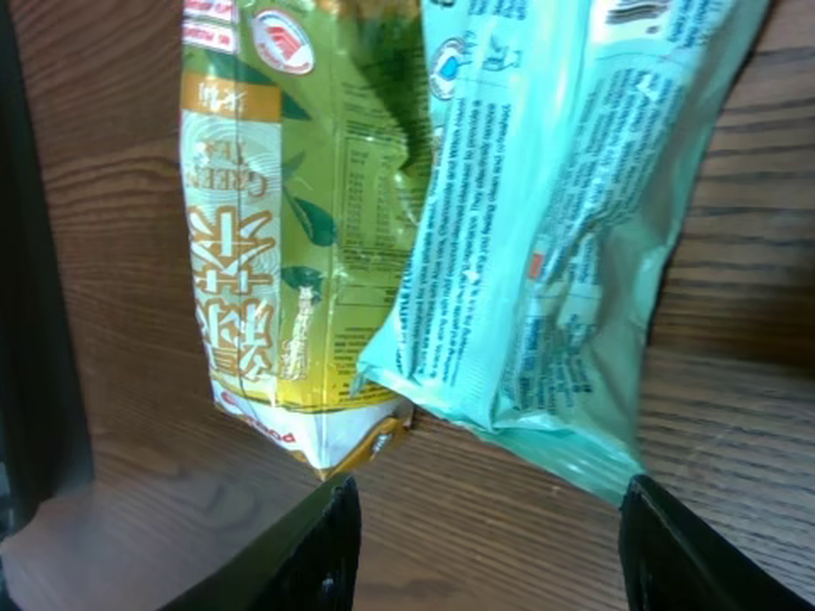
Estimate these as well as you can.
For alignment with the green tea packet at pixel [281, 221], what lateral step should the arm take? [inches] No need to be exact.
Left 2 inches.
To aim at the teal packet at pixel [542, 221], must I shift up or down in what my camera sees?
Up.
How far is the teal packet at pixel [542, 221] in front of your fingers, counting only the gripper's forward direction? [inches] No need to be exact.
About 1 inch.
Is the teal packet at pixel [542, 221] on the gripper's right or left side?
Right.
